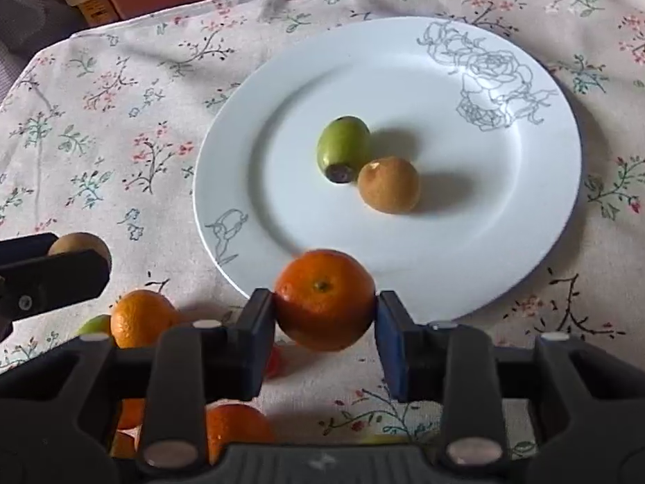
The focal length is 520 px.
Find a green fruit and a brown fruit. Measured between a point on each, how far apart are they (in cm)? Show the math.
Green fruit: at (343, 144), depth ≈ 25.5 cm
Brown fruit: at (388, 184), depth ≈ 23.5 cm
Difference across the image ≈ 2.8 cm
Depth difference = 25.5 - 23.5 = 2.0 cm
Distance = √(difference across the image² + depth difference²) = √(2.8² + 2.0²) = 3.4 cm
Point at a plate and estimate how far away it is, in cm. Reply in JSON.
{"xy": [259, 255], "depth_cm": 24.6}
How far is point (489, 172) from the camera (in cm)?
24.9
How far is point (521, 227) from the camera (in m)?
0.220
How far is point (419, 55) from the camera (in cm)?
30.4
